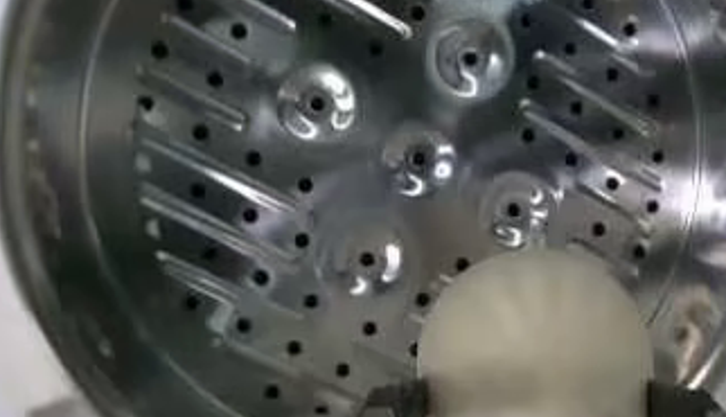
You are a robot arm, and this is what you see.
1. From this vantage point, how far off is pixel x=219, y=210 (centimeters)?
The depth of pixel x=219, y=210 is 33.9 centimeters.
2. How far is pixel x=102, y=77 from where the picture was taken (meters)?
The distance between the lens and pixel x=102, y=77 is 0.326 meters.
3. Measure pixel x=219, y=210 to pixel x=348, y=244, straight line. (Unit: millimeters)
The 3D distance between pixel x=219, y=210 and pixel x=348, y=244 comes to 57 millimeters.
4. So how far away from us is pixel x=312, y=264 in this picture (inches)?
Pixel x=312, y=264 is at a depth of 13.5 inches.
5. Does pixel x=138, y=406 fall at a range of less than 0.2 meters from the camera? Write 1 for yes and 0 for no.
0
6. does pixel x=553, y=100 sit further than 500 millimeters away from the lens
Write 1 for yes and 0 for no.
0
